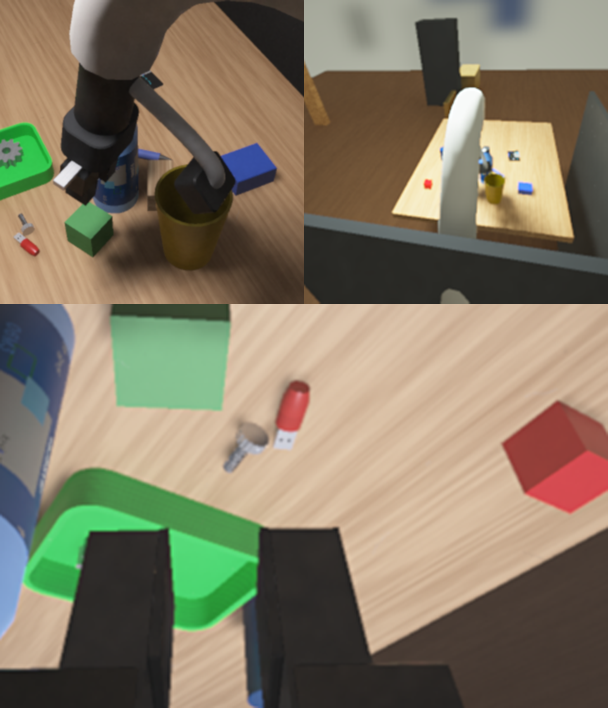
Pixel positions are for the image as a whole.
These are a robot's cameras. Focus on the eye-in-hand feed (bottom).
Determine how far the end effector tips are from the cube at [565, 458]. Answer: 19.1 cm
How far is it, along the gripper's heading, from the fingertips to the tray? Answer: 13.2 cm
sideways move needed to align with the tray? Answer: Left: 2.9 cm
how far do I still have to push forward to be even with the plug Answer: 12.5 cm
Looking at the image, is the plug situated on the gripper's left or right? Answer: Right
Can you tell me the distance from the gripper's fingers to the block at [170, 332]? Answer: 9.0 cm
Along the approach axis, how far is the bolt ahead of the jaws? Answer: 12.5 cm
